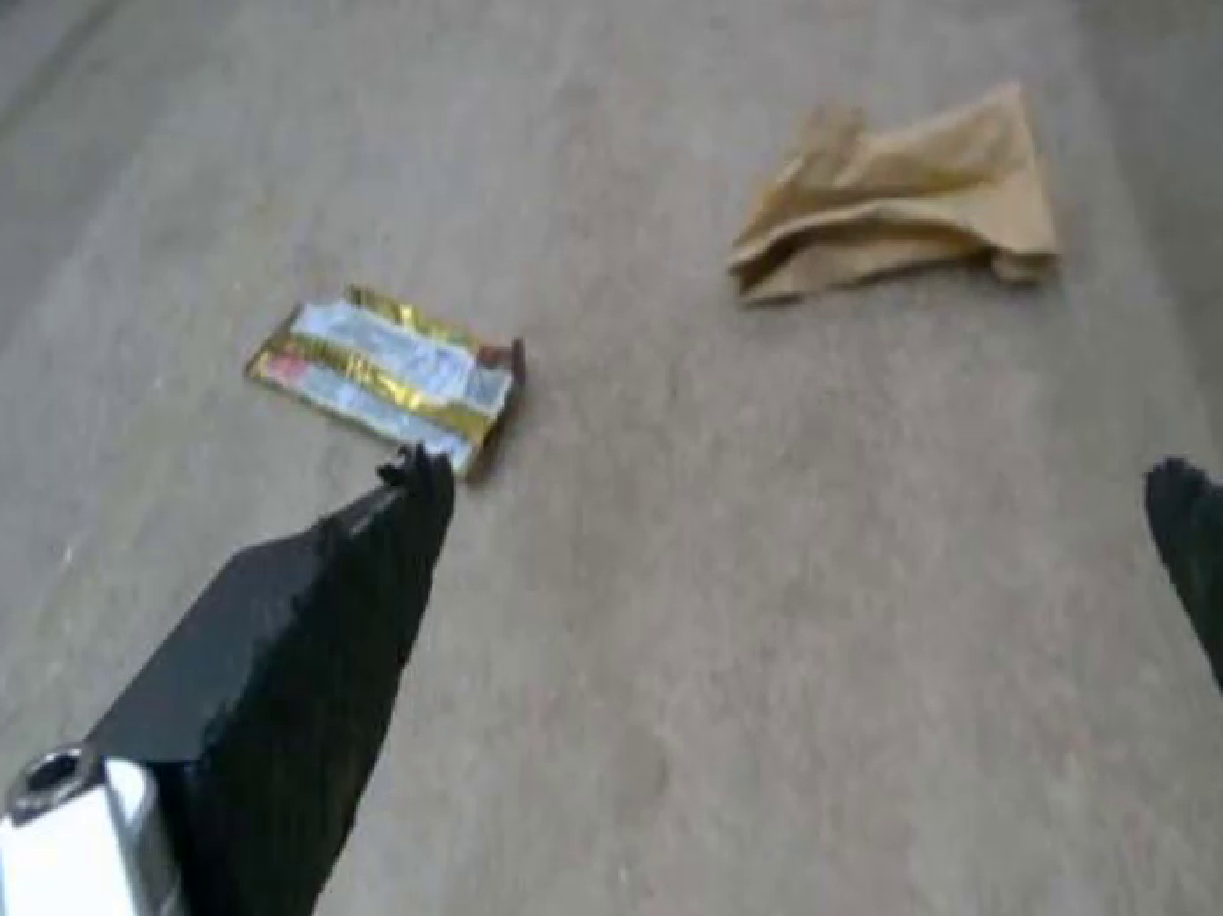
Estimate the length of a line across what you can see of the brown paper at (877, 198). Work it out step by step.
True size ~ 16.0 cm
Opposite edges: (754, 213), (1043, 180)
Size in pixels = sqrt((1043 - 754)**2 + (213 - 180)**2) = 291 px
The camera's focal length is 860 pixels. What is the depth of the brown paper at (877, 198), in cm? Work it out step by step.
Distance from the camera = focal length * true size / size in pixels = 860 * 16.0 / 291 = 47.3 cm
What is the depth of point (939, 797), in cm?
34.1
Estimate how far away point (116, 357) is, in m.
0.579
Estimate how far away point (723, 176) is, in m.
0.585
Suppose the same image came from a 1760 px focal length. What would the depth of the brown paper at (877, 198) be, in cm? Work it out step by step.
Distance from the camera = focal length * true size / size in pixels = 1760 * 16.0 / 291 = 96.8 cm
